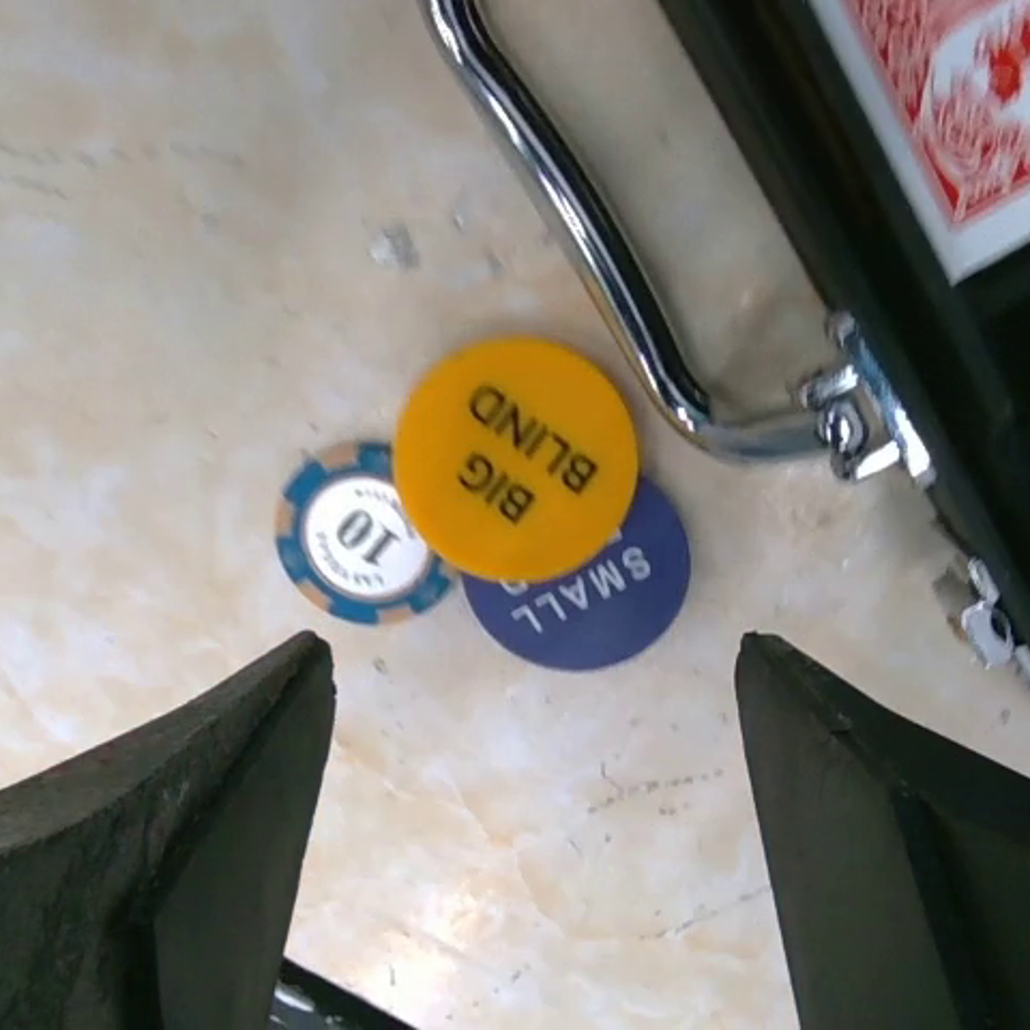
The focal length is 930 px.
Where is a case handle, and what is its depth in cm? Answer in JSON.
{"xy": [846, 417], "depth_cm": 15.4}
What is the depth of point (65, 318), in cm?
18.6
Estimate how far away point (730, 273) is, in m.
0.178
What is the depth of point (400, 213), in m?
0.177
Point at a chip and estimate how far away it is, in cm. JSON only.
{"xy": [359, 563], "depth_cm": 19.8}
